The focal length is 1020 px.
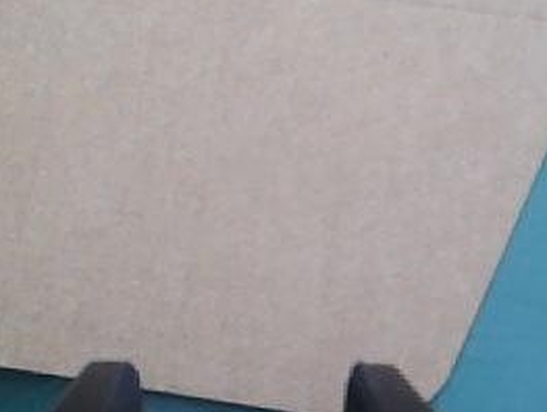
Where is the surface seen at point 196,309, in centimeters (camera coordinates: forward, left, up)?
(22.6, 1.7, -2.3)

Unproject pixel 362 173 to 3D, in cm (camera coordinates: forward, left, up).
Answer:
(23.4, -2.0, 0.7)

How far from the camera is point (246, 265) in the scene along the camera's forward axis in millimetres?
229

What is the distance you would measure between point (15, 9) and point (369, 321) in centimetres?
11.1

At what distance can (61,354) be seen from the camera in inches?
8.79

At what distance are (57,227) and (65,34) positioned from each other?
4.7 cm

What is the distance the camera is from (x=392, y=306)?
227 mm

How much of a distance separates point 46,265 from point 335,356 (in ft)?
0.22

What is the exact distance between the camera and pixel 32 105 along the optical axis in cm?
23.7

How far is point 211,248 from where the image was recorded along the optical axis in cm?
23.0

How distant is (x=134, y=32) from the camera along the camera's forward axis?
24.2 centimetres

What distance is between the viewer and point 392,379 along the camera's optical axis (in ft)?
0.38

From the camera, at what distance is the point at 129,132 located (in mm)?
236

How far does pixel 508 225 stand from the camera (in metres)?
0.23

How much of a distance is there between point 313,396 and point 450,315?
0.04 meters

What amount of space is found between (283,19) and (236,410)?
0.301ft

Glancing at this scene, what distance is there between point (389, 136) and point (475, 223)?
0.03 metres

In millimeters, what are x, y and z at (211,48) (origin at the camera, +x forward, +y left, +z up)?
(242, 15, 37)
